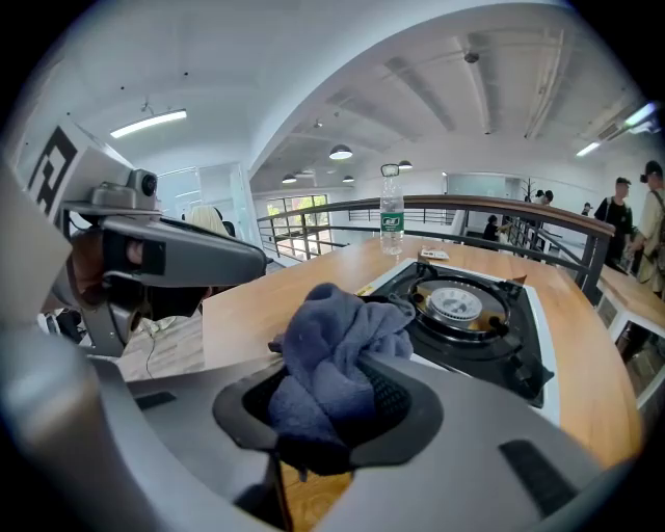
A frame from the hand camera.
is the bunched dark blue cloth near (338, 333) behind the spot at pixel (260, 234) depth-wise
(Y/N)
N

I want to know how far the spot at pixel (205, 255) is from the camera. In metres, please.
It's 0.072 metres away.

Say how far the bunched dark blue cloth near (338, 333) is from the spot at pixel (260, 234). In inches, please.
Around 154.1 inches.

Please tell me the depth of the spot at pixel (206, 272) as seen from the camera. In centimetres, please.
About 7.5 centimetres from the camera.

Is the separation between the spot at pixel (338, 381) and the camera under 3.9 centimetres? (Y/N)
N

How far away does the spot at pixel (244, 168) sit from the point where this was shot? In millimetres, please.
Approximately 2726 millimetres.

